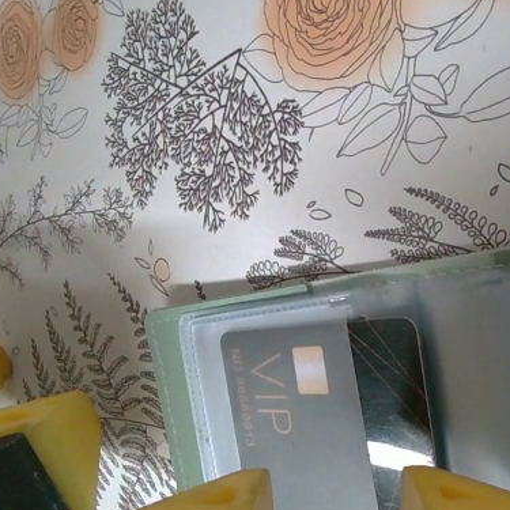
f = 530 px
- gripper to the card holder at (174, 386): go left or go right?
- left
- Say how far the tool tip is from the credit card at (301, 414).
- around 3 cm
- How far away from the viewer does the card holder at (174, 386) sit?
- around 15 cm
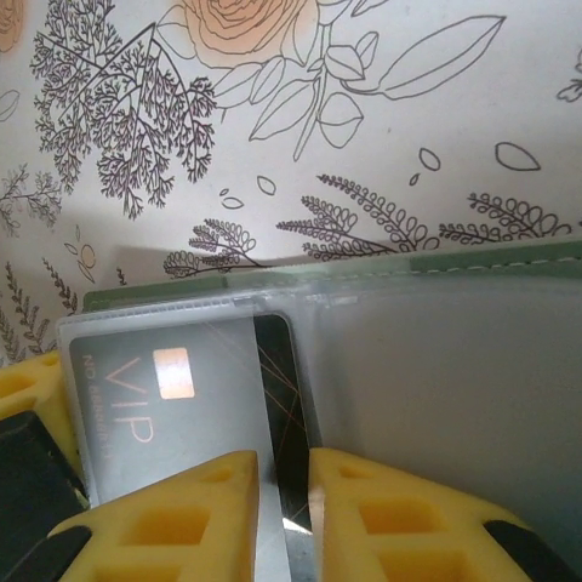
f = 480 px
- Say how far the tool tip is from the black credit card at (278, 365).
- around 2 cm
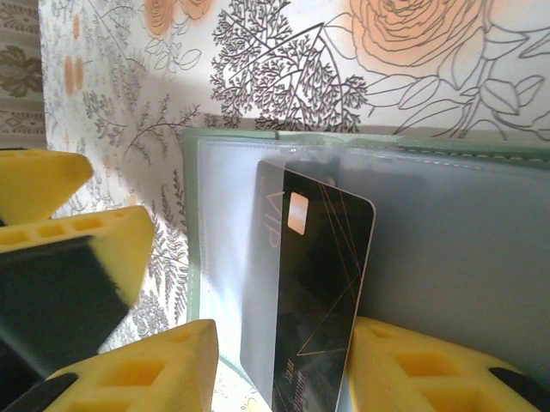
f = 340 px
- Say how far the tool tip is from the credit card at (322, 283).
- around 2 cm
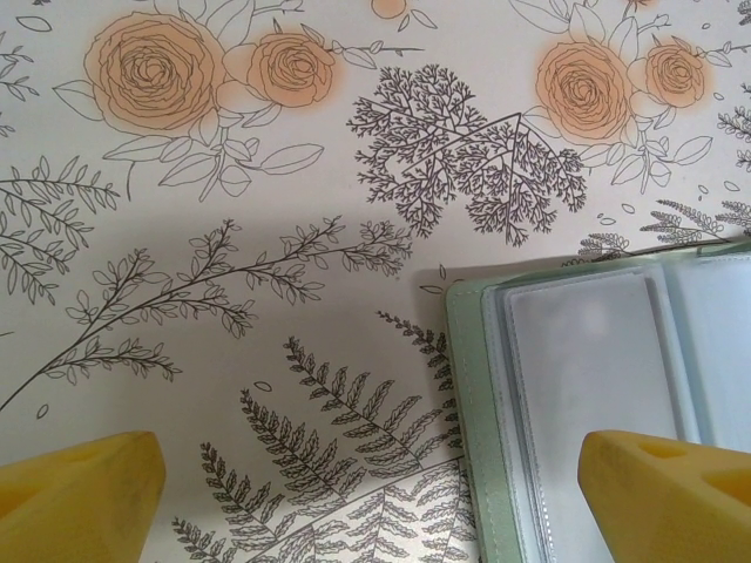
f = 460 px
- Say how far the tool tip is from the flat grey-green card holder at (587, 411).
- around 8 cm
